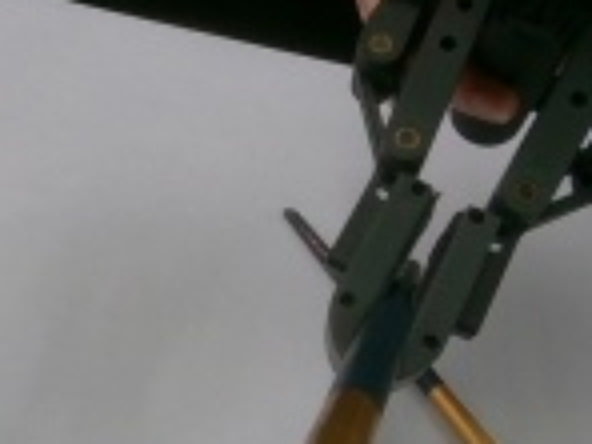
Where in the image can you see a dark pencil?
(342, 442)

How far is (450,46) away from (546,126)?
1.05 inches

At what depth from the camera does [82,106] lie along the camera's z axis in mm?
416

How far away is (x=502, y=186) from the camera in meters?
0.188

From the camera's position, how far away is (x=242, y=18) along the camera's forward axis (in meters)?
1.209

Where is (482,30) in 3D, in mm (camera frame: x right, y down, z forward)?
(42, -44, 210)

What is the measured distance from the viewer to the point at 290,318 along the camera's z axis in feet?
1.069

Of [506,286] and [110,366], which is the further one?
[506,286]

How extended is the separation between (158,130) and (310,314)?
13.4cm

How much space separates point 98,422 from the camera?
0.262 m

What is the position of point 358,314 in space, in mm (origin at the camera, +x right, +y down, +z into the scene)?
(11, 18, 171)

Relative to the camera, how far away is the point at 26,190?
0.349 m

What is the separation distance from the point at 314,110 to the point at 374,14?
0.277 metres

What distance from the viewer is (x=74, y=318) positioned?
29.5cm

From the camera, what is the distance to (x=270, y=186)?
0.397 m

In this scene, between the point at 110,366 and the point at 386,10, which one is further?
the point at 110,366

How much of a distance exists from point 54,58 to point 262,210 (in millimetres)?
157

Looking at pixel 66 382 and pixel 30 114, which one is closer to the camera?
pixel 66 382
